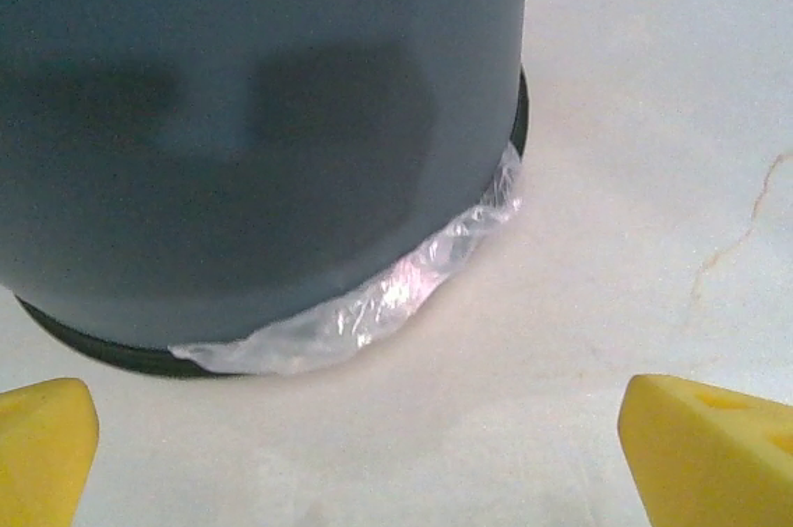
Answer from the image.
vertical aim offset for the bin at pixel (207, 105), gripper frame	up: 0.046 m
end effector to the bin at pixel (207, 105) axial	0.024 m
fingertip-to-bin at pixel (207, 105) lateral offset	left: 0.026 m
